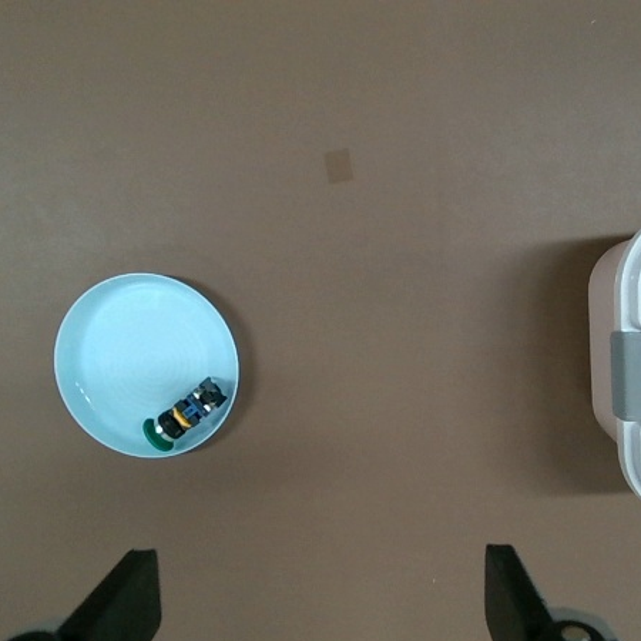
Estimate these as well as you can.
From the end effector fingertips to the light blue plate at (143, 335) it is 44.6cm.
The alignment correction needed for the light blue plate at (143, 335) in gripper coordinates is 20.8cm to the left and 4.0cm up.
